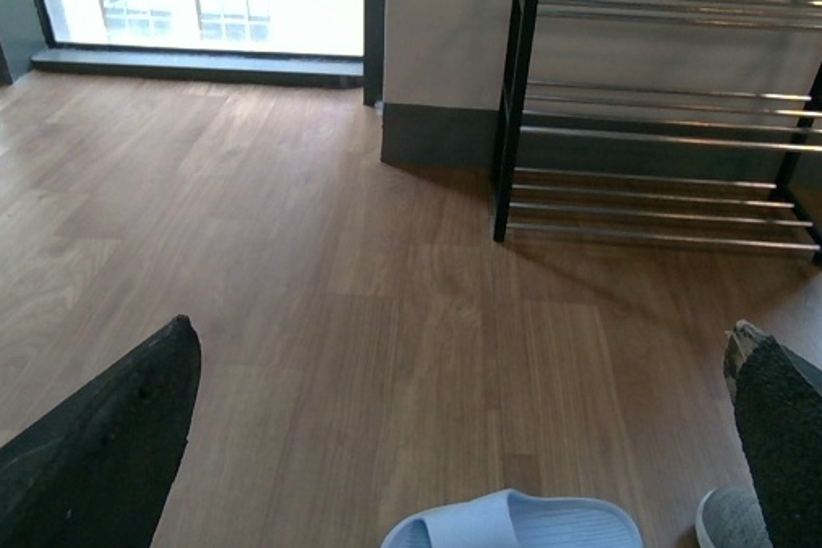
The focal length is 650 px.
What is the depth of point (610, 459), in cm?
65.8
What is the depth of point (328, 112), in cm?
138.1
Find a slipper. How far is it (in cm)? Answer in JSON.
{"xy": [508, 535], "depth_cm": 53.9}
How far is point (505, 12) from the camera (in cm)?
105.1
